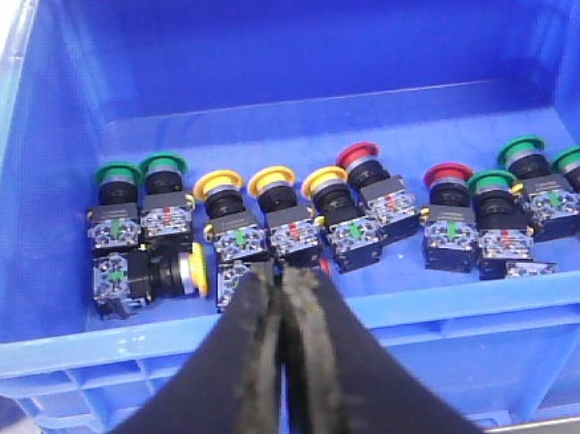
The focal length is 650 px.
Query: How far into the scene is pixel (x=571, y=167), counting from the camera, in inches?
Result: Pixel (x=571, y=167) sits about 19 inches away.
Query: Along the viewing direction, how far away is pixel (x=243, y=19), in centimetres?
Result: 51 centimetres from the camera.
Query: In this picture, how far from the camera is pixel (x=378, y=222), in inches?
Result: 19 inches, roughly.
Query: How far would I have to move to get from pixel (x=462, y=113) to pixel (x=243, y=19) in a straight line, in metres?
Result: That's roughly 0.21 metres.
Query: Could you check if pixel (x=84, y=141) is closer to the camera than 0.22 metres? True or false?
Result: false
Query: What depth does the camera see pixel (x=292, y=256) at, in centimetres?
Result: It's about 46 centimetres away.
